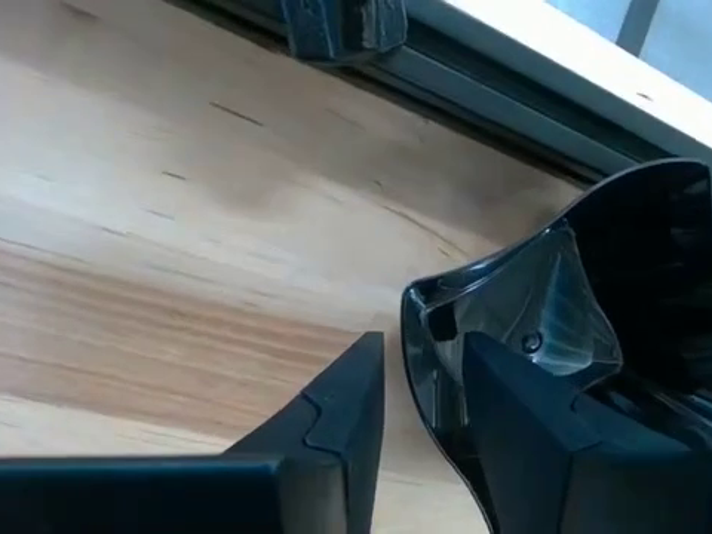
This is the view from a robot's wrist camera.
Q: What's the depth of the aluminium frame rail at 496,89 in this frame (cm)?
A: 11.6 centimeters
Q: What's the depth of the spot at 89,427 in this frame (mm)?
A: 121 millimeters
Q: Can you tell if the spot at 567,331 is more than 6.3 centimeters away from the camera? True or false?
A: true
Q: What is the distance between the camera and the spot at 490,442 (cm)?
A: 8.5 centimeters
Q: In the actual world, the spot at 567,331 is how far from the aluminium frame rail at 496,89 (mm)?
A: 73 millimeters
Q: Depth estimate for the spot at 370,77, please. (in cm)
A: 12.2 centimeters
